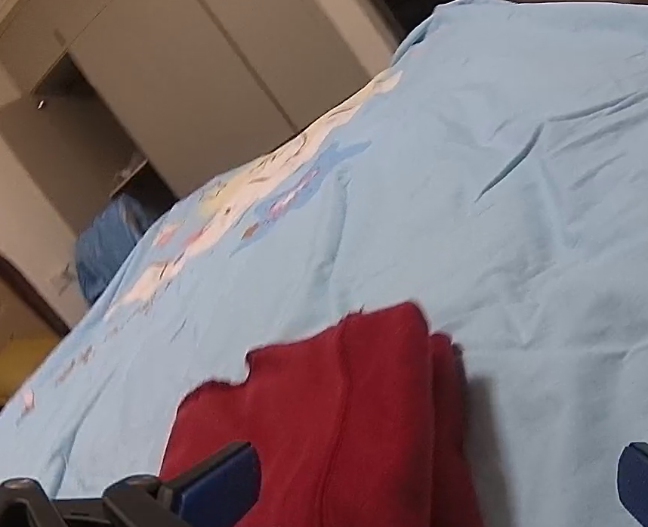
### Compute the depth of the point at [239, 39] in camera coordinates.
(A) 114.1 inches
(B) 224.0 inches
(A) 114.1 inches

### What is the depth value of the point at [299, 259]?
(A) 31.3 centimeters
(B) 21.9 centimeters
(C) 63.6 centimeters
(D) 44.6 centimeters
(C) 63.6 centimeters

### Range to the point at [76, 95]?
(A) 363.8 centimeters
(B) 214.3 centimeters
(A) 363.8 centimeters

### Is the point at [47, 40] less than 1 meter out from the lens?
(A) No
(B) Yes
(A) No

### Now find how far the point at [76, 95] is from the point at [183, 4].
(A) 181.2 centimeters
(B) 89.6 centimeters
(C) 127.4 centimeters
(C) 127.4 centimeters

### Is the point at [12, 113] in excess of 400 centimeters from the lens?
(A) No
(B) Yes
(A) No

